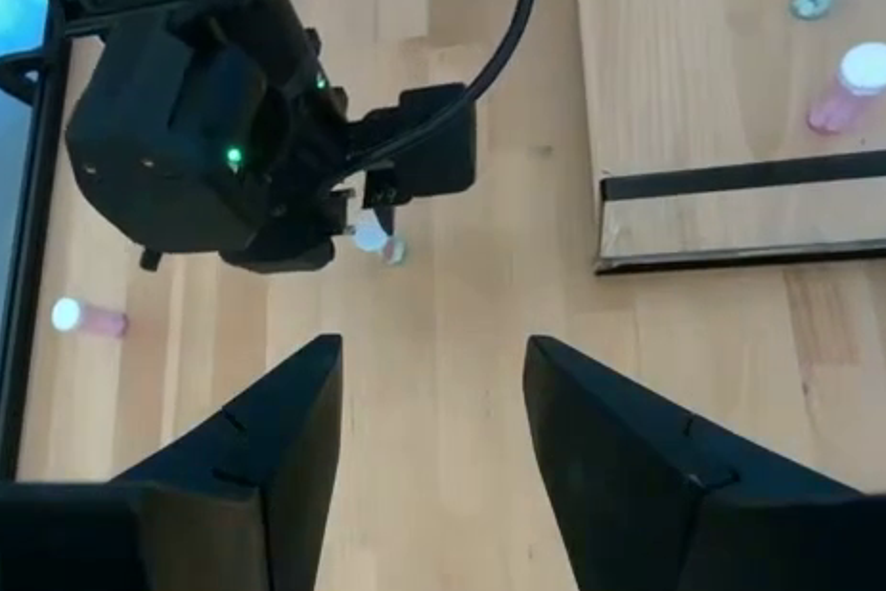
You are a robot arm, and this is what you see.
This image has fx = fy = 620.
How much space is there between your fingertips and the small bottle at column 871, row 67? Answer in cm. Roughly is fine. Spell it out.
Thirty-five centimetres
